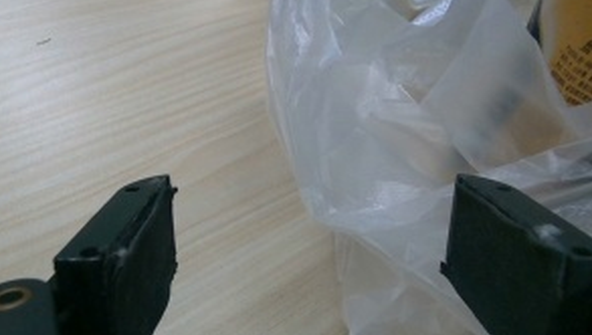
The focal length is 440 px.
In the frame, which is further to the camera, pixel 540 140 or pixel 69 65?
pixel 69 65

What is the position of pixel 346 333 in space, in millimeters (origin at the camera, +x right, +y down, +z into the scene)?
(19, 63, 167)

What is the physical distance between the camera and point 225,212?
195 mm

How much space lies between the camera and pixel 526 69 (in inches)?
5.12

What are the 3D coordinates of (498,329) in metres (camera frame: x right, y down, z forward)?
(0.036, 0.029, 0.080)

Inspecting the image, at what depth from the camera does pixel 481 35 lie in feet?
0.455

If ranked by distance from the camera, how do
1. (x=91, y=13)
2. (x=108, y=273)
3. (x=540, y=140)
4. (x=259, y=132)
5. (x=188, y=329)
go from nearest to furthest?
(x=108, y=273) < (x=540, y=140) < (x=188, y=329) < (x=259, y=132) < (x=91, y=13)

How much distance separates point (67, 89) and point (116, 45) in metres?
0.048

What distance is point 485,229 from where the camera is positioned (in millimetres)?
84

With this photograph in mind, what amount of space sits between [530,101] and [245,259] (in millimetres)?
118

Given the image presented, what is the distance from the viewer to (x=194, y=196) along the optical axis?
0.199m

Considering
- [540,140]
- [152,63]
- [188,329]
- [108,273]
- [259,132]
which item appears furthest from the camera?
[152,63]

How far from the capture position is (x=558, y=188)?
0.102m

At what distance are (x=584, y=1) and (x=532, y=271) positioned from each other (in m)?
0.082

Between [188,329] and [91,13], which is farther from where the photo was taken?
[91,13]

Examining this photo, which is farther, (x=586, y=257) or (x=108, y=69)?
(x=108, y=69)

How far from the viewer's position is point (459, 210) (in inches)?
3.65

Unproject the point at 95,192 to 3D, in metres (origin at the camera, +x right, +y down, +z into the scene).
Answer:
(-0.089, 0.011, 0.191)

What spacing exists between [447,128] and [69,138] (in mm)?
172

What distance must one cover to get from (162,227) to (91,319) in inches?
1.07

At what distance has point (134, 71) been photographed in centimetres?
25.0

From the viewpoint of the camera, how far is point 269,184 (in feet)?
0.687

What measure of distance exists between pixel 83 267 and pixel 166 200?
0.031 meters
